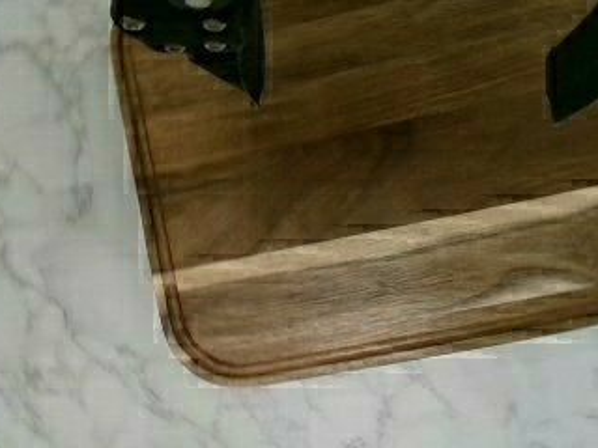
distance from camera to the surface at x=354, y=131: 41 centimeters.
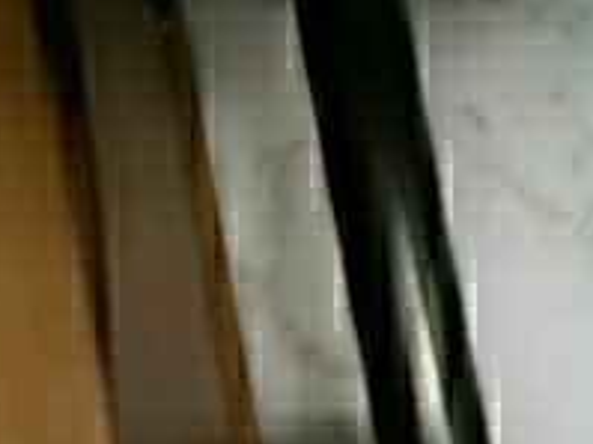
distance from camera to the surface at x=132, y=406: 15 centimeters.
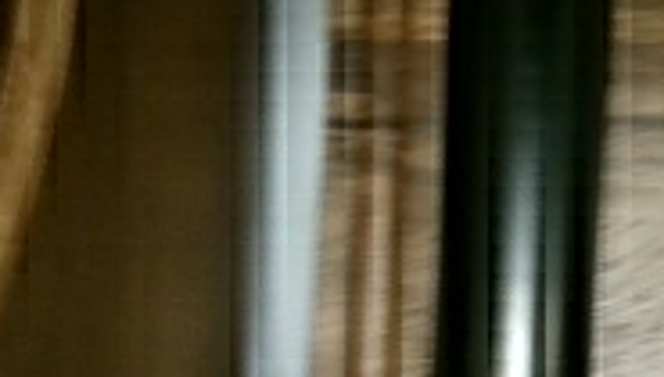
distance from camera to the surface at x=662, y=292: 20 centimeters.
